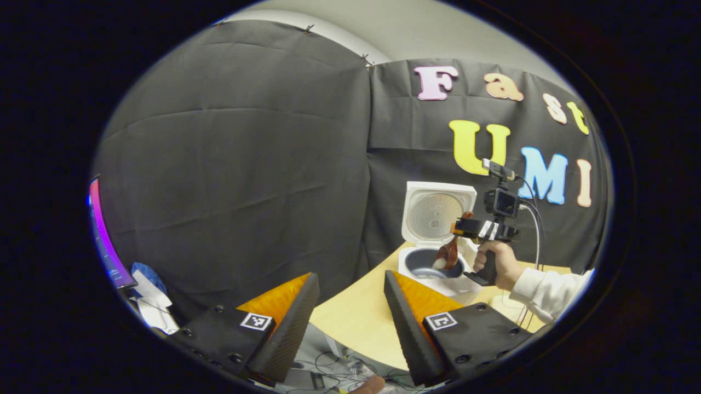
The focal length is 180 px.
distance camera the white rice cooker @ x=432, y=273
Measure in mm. 584 mm
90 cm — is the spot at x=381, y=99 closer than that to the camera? no
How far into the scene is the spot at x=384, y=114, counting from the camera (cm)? 109.0 cm
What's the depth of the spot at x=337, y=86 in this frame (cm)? 85.7 cm
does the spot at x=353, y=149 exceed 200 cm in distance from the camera no
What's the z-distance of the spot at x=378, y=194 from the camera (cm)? 118.5 cm
